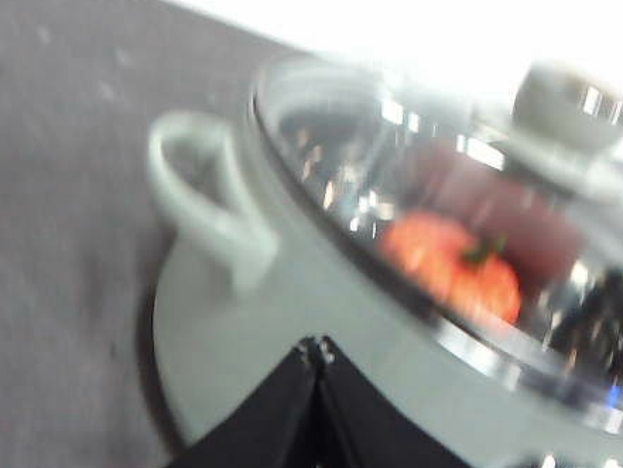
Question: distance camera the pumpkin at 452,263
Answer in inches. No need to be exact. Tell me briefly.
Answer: 12 in, roughly.

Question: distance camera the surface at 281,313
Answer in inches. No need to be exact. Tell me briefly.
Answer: 9 in, roughly.

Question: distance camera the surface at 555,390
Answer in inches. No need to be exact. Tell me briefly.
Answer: 8 in, roughly.

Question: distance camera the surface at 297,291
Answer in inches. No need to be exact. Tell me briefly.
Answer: 9 in, roughly.

